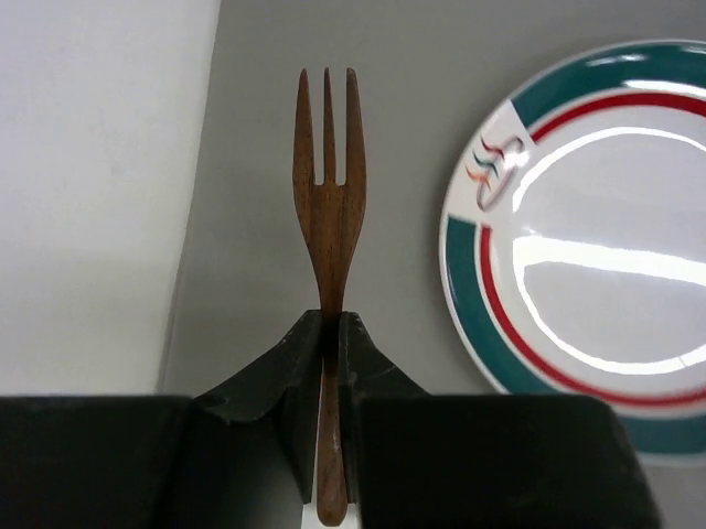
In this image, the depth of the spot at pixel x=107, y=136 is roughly 237 millimetres.
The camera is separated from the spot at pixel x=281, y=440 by 63 millimetres.
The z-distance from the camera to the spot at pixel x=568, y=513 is 29 millimetres.
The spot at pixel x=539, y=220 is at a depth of 223 millimetres.
